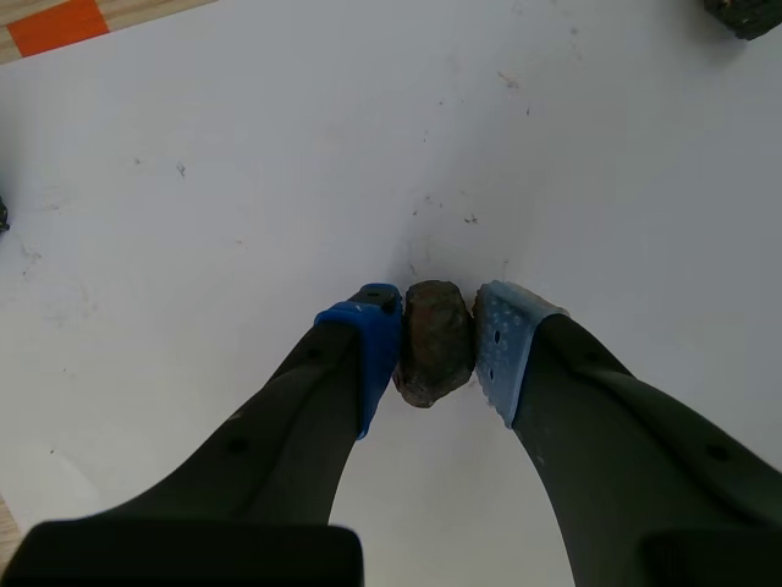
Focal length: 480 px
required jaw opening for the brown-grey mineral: 1.9 cm
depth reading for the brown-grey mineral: 11.9 cm
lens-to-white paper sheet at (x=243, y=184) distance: 11.1 cm
